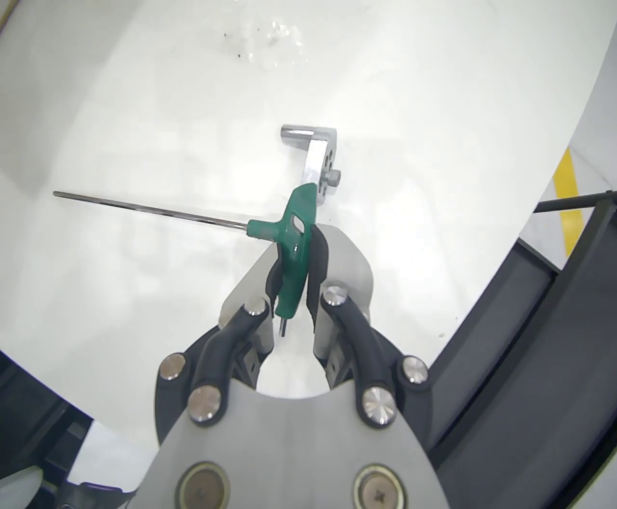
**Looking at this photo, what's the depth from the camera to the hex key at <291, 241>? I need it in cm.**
12.1

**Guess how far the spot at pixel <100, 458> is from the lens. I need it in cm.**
41.1

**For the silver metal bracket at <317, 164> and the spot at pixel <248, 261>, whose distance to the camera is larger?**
spot at pixel <248, 261>

